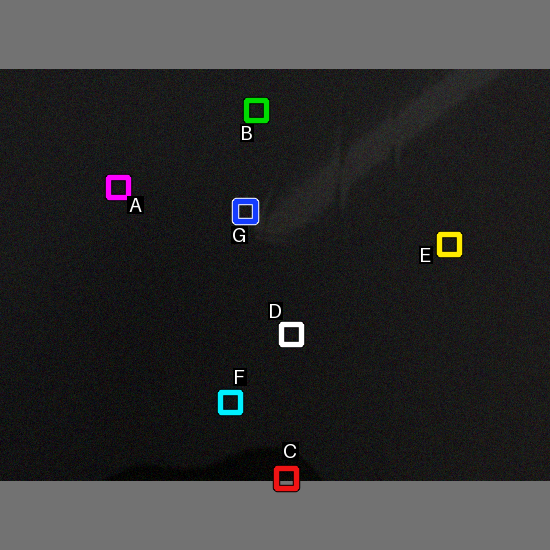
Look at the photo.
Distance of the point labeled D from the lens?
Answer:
Its depth is about 10.1 centimetres.
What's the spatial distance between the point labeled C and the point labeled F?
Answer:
It comes to 1.8 centimetres.
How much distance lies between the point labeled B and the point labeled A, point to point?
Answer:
The distance is about 2.5 centimetres.
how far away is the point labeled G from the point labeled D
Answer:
It's about 2.1 centimetres.
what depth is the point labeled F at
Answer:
It's roughly 10.0 centimetres from the lens.
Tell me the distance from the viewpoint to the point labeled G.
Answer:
I'd estimate 10.1 centimetres.
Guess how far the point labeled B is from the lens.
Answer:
10.1 centimetres from the camera.
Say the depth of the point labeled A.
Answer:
Looks like 9.9 centimetres.
